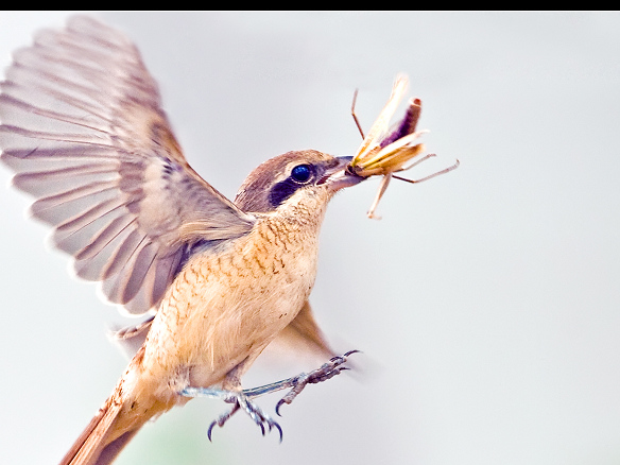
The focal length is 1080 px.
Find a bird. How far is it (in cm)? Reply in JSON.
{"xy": [157, 245], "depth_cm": 38.3}
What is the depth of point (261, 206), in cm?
38.4
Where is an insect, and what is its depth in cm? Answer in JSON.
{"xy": [391, 143], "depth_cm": 36.7}
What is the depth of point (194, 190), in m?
0.363
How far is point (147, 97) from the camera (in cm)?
35.7
